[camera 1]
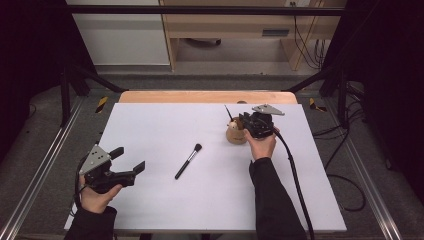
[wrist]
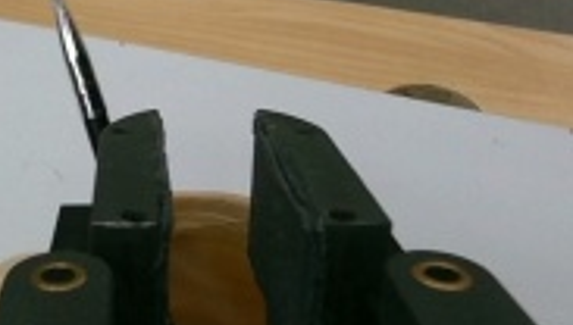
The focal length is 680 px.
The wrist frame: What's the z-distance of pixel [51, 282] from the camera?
Approximately 2.7 inches.
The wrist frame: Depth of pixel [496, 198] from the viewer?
Approximately 10.6 inches.
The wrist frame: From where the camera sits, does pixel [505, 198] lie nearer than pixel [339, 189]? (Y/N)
N.
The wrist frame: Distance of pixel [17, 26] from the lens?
Approximately 13.4 inches.
